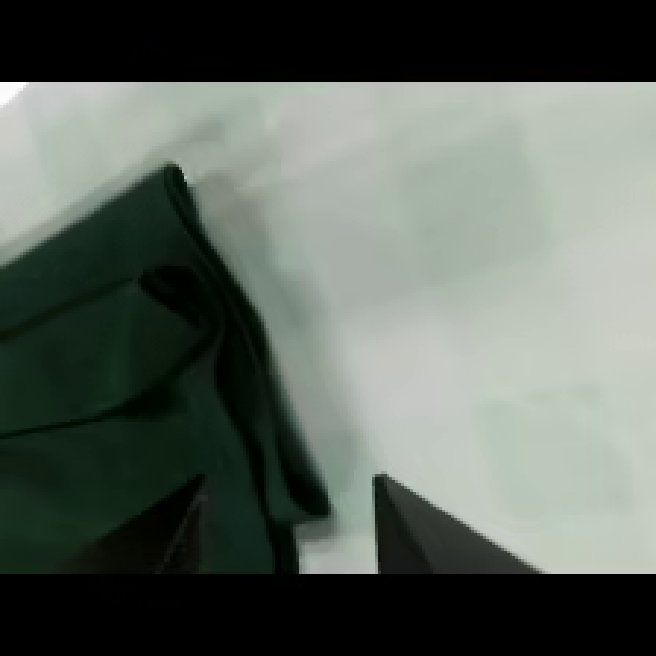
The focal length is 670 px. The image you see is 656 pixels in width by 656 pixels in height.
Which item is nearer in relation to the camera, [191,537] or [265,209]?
[191,537]

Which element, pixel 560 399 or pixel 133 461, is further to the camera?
pixel 133 461

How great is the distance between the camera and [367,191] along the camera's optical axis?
0.738 ft

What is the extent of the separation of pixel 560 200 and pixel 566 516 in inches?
3.80

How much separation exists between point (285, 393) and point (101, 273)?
3.83 inches

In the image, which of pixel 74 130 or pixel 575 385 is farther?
pixel 74 130

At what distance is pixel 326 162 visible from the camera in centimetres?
23.1

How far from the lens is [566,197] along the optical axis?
0.191 meters

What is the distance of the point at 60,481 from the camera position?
1.091 ft

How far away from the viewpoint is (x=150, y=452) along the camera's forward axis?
0.298 metres

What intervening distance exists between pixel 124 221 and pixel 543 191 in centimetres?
16.1

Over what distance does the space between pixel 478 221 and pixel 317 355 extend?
7.6 centimetres

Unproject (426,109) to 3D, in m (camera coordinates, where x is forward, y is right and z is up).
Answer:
(0.207, 0.044, 0.079)

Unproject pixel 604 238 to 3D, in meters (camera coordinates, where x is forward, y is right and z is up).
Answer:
(0.188, 0.090, 0.035)

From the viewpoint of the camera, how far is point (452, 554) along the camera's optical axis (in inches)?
5.51

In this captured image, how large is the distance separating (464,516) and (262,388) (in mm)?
87

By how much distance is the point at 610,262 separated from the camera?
189mm

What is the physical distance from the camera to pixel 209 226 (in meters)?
0.263

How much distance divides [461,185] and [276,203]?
0.069 metres

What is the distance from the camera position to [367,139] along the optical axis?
22.0 cm

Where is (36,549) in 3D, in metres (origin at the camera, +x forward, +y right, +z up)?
(0.351, -0.130, -0.097)
